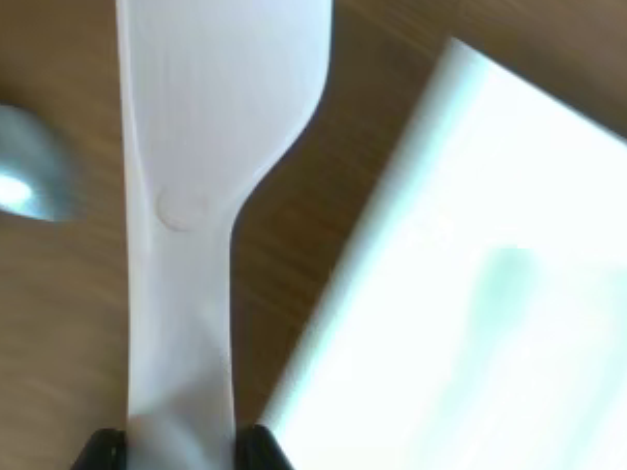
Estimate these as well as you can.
### Need to know the nearer one: point (46, 452) or point (601, 232).
point (46, 452)

### Please report the distance between the lens and point (110, 336). (Unit: centimetres)
approx. 21.5 centimetres

### What's nearer the camera in this picture, point (1, 11) or point (292, 435)?
point (1, 11)

### So how far away from us is point (7, 406) in this picture (centimetres)?
approx. 20.7 centimetres

